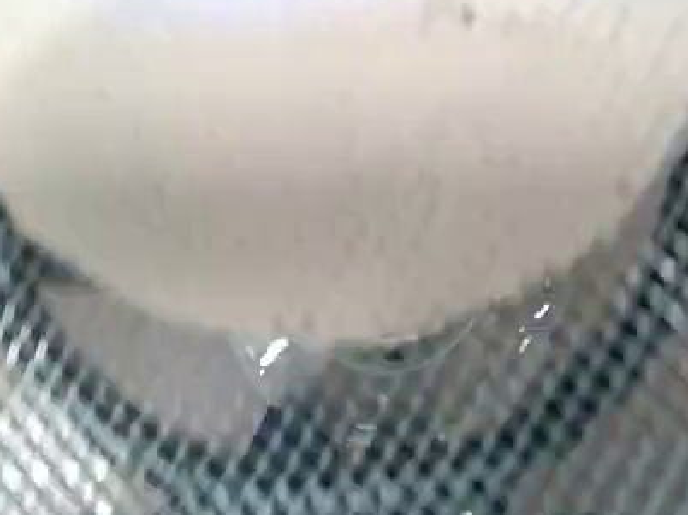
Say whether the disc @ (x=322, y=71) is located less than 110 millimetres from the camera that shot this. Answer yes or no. yes
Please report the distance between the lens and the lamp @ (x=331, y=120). 76 millimetres
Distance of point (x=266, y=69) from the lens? 77 millimetres
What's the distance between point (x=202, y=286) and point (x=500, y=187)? 36 millimetres
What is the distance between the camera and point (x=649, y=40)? 62 millimetres
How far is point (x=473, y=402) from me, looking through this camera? 73 millimetres
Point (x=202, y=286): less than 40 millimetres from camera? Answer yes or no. no
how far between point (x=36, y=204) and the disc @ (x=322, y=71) 38 millimetres
